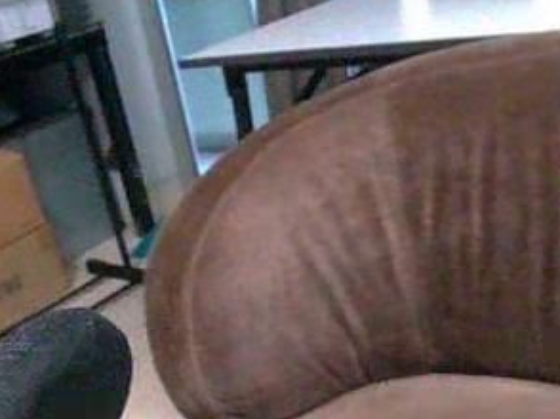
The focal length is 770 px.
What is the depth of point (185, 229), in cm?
86.8
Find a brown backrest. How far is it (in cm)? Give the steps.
Location: (503, 204)
Opposite edges: (528, 378), (538, 37)
Size in pixels = √((538 − 528)² + (378 − 37)²) = 341 px
Actual size ≈ 38.7 cm
Distance = focal length × actual size ÷ size in pixels = 770 × 38.7 ÷ 341 = 87.4 cm
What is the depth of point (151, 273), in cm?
87.2
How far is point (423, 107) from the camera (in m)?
0.889
